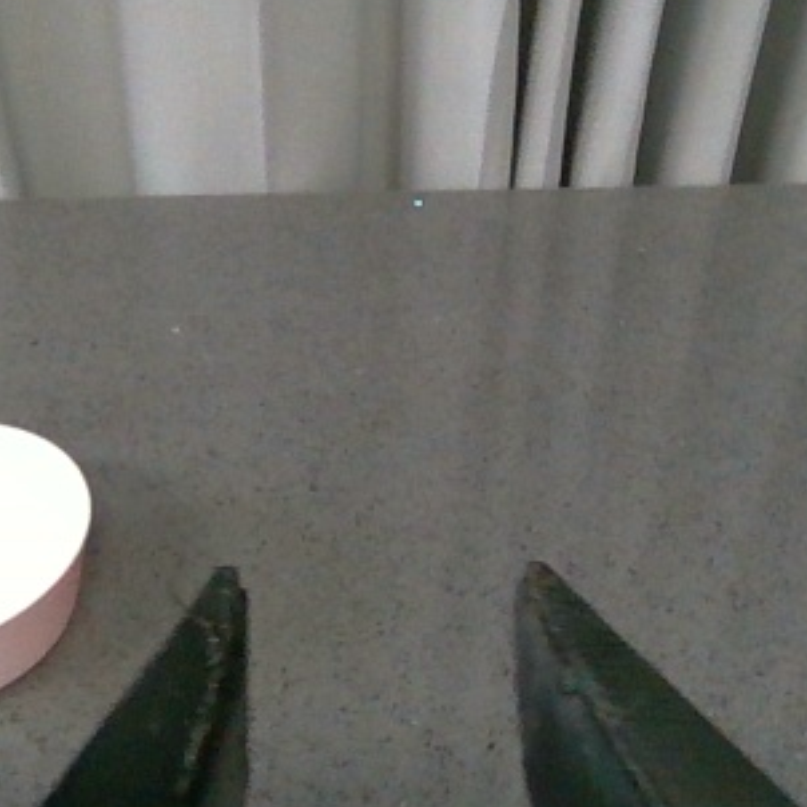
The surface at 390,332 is 0.000 meters above the table.
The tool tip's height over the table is 0.228 meters.
